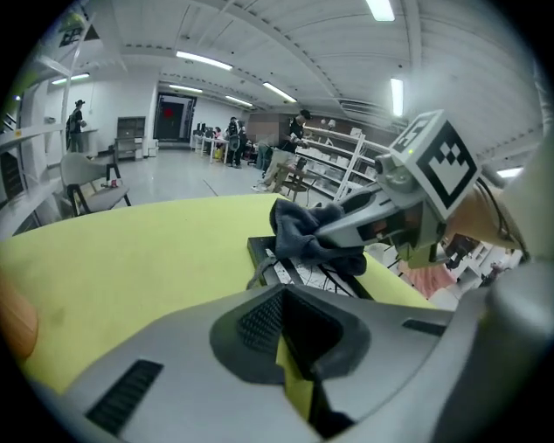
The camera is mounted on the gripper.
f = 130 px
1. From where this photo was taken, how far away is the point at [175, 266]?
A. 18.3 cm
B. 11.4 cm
B
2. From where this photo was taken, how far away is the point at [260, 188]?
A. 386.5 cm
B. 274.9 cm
B
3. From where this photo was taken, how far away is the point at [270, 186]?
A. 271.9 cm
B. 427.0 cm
A
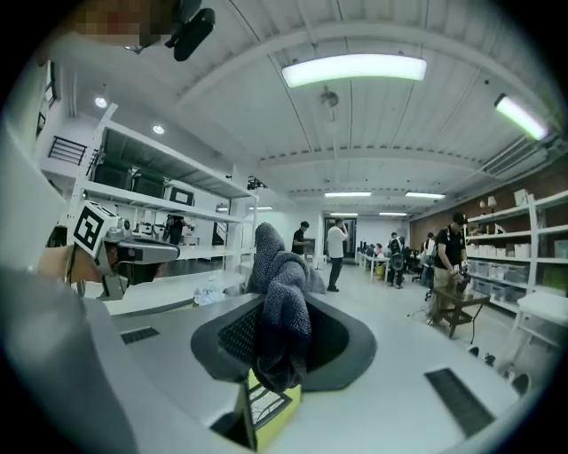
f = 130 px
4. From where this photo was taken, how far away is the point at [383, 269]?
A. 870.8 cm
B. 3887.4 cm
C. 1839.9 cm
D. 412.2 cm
D
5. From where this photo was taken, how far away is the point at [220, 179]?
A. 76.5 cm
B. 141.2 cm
B
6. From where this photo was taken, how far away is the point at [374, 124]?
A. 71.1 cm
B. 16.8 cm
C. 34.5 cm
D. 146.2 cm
D
